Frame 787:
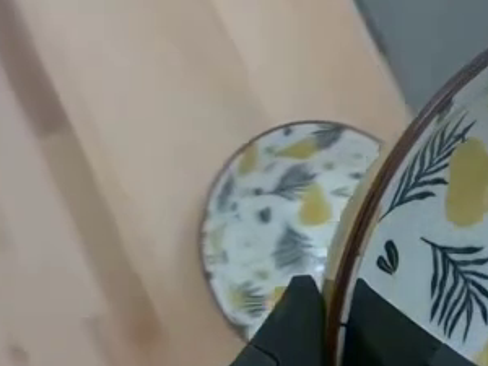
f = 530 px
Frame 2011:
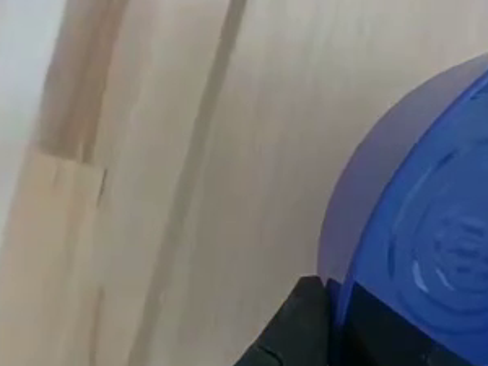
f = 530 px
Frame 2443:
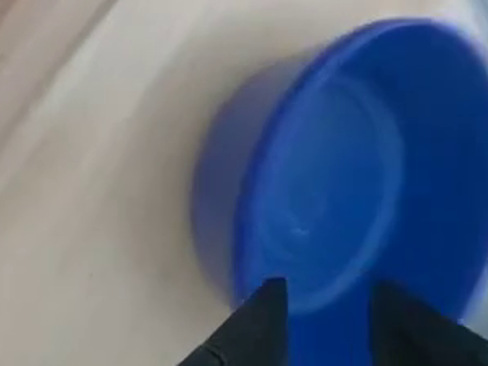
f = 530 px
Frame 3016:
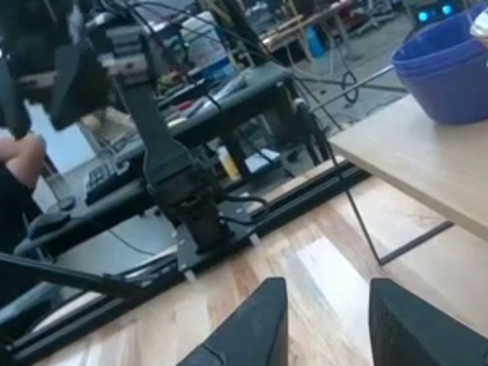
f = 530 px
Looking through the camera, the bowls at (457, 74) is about 341 millimeters away.
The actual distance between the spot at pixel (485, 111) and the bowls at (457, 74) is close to 33 millimeters.
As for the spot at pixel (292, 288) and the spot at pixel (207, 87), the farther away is the spot at pixel (207, 87).
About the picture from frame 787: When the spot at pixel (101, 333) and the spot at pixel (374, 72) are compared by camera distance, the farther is the spot at pixel (101, 333).
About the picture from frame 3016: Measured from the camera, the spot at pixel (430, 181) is 312 millimeters away.
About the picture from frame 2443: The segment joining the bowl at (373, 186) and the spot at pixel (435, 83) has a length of 50 millimeters.
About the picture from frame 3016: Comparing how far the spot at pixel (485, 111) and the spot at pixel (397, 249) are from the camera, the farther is the spot at pixel (397, 249).
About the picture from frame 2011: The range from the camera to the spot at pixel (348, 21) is 155 millimeters.
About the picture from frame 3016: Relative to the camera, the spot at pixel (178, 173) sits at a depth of 731 millimeters.
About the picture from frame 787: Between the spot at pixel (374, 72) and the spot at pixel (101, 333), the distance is 284 millimeters.
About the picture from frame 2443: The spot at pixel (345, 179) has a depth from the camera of 207 millimeters.
